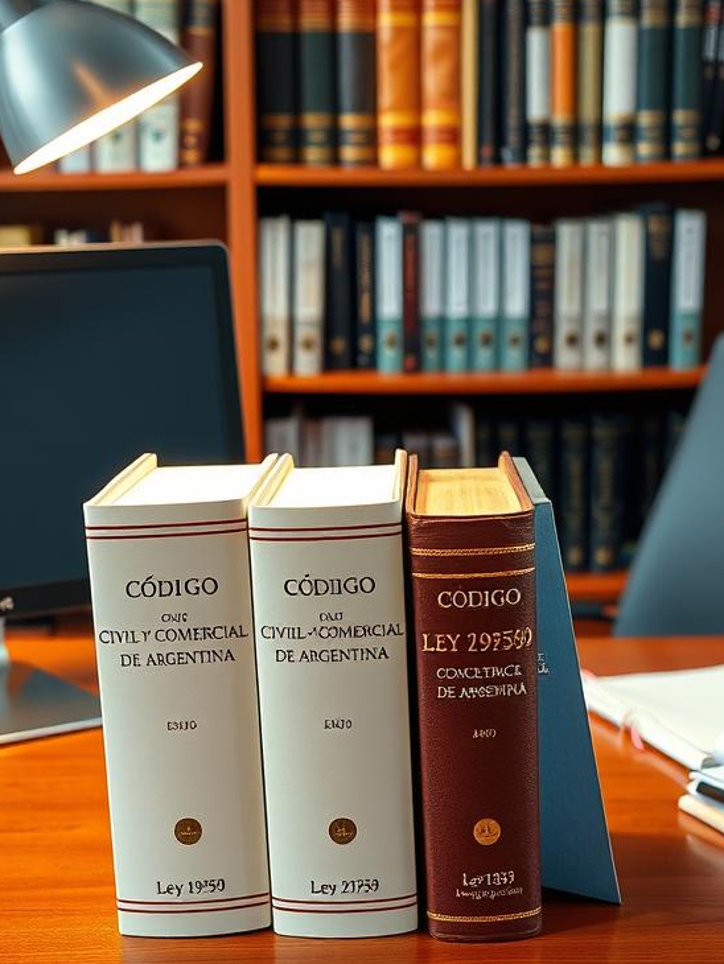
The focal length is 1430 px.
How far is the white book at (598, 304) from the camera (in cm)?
252.3
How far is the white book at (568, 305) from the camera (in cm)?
251.6
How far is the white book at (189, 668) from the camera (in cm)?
87.9
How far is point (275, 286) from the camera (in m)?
2.473
